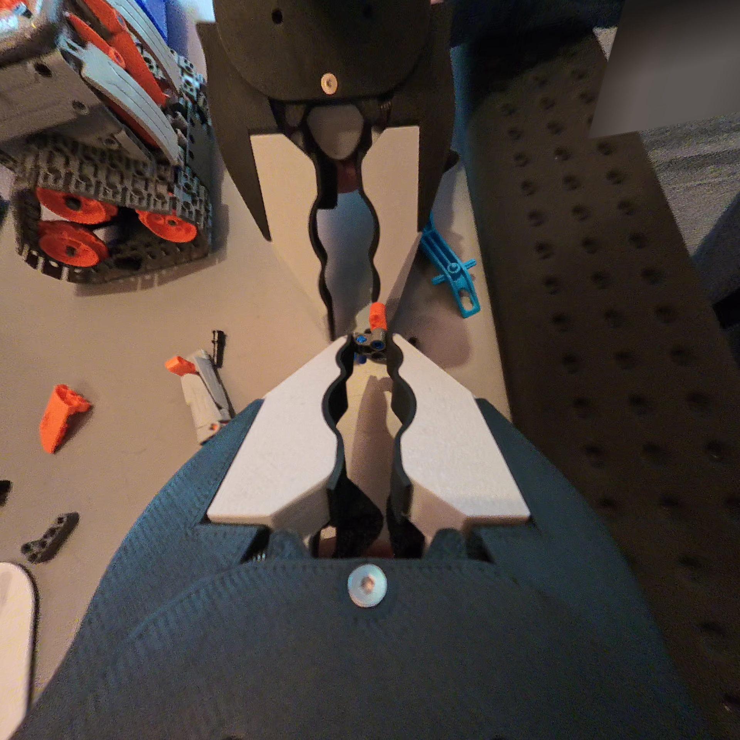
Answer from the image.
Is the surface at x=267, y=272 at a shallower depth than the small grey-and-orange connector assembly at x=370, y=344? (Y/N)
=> N.
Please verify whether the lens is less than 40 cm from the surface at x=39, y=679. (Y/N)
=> Y.
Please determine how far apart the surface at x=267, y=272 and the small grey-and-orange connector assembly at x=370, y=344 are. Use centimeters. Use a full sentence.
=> The actual distance between the surface at x=267, y=272 and the small grey-and-orange connector assembly at x=370, y=344 is close to 12.3 cm.
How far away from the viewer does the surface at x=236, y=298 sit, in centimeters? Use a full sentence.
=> The surface at x=236, y=298 lies at roughly 21.9 cm from the camera.
